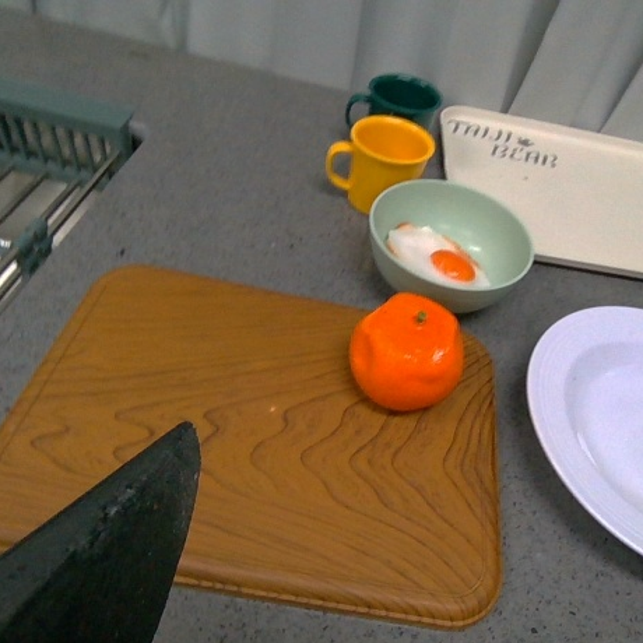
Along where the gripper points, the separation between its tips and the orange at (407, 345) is 0.210 meters.
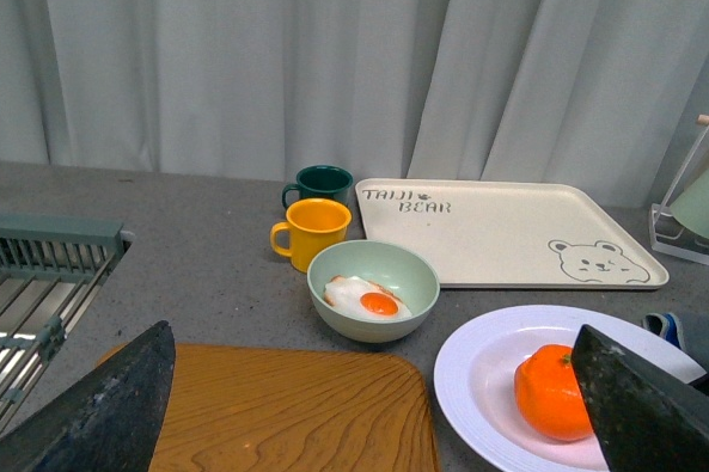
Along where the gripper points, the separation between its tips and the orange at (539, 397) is 0.189 meters.
